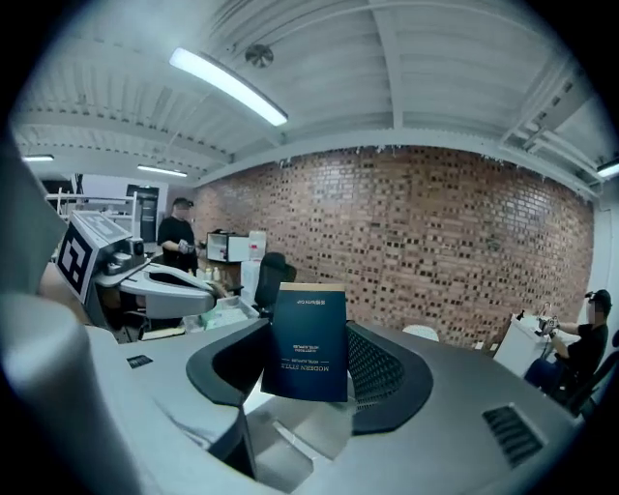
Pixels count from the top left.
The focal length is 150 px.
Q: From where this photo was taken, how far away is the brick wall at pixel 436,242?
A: 1.38 metres
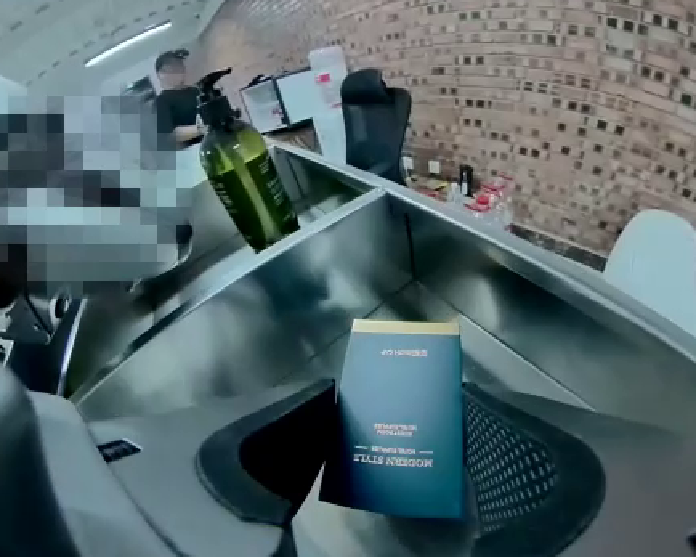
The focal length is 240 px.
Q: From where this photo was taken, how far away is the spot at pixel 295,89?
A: 2.17 metres
